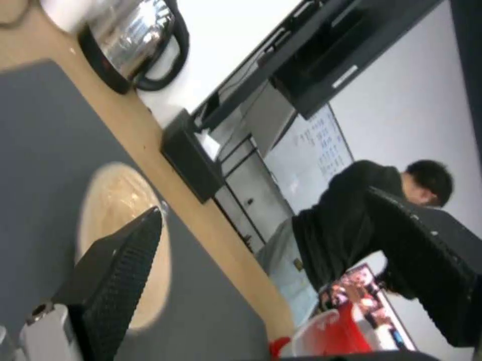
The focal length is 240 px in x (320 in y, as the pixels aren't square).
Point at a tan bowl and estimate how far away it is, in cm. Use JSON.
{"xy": [119, 194], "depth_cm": 39.1}
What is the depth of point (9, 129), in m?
0.325
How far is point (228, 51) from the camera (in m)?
0.737
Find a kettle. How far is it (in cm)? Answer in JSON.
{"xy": [126, 35], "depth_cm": 56.9}
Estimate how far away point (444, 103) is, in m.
2.658
